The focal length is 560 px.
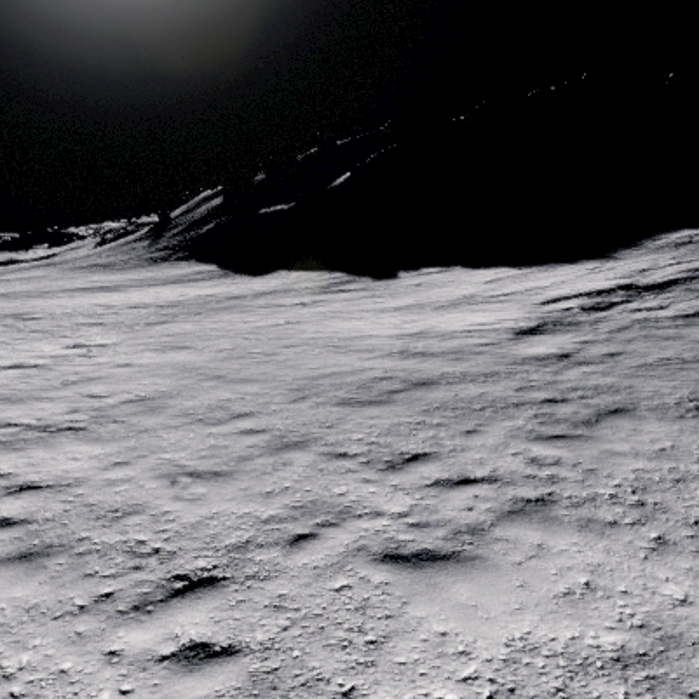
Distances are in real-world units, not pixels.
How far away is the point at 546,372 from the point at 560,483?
18.9 ft

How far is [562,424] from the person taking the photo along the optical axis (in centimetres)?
962

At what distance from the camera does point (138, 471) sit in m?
8.65

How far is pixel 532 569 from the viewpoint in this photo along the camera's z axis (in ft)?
18.4

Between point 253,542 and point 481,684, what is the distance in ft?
10.2

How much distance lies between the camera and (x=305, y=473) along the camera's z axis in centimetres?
834

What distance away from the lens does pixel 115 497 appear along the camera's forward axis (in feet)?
25.4

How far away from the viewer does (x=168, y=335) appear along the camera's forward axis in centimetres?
2151

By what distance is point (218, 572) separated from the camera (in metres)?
5.76

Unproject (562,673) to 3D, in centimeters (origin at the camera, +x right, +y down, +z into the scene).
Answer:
(166, 254, 417)

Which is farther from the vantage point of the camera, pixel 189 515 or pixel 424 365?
pixel 424 365

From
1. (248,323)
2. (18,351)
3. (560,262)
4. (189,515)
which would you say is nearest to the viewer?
(189,515)

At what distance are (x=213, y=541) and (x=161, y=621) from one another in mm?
1451

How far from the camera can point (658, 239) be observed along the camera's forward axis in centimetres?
3000

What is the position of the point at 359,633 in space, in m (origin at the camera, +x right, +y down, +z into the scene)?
(0.09, 2.50, 4.73)

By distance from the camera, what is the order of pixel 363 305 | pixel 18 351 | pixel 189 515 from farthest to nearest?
pixel 363 305 > pixel 18 351 > pixel 189 515

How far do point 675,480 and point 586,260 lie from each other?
77.2 ft

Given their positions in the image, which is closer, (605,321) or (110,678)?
(110,678)

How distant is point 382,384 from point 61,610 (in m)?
8.59

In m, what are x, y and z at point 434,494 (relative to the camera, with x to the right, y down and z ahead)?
(1.16, 1.98, 7.43)

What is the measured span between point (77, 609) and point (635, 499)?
21.3 ft

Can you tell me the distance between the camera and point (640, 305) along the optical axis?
62.4 feet

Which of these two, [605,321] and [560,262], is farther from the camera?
[560,262]
